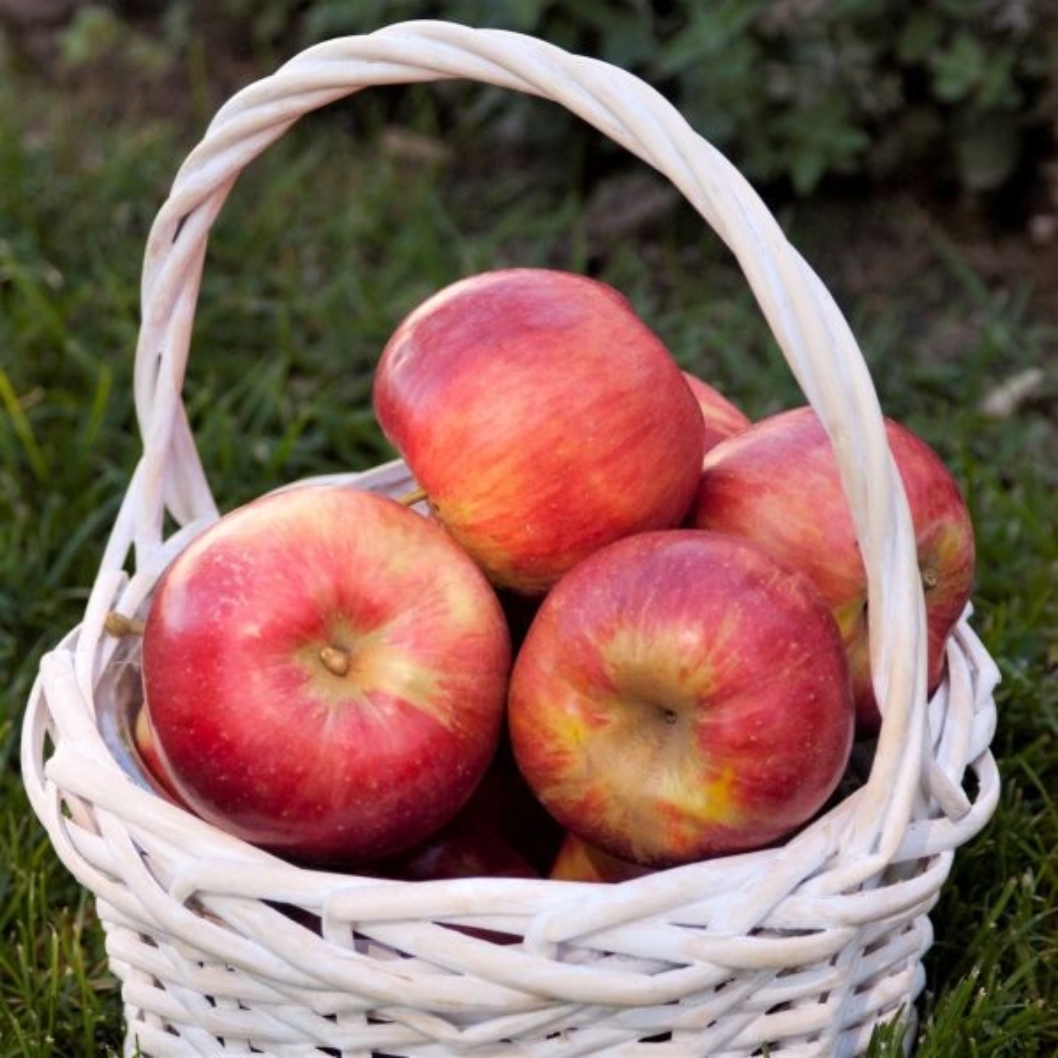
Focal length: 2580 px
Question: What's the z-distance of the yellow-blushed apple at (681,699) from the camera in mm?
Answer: Roughly 567 mm from the viewpoint.

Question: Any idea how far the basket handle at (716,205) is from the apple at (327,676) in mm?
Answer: About 135 mm.

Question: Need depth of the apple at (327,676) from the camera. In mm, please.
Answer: About 574 mm from the camera.

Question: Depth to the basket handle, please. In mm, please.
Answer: 551 mm, roughly.

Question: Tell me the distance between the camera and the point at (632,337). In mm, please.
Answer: Maybe 615 mm.

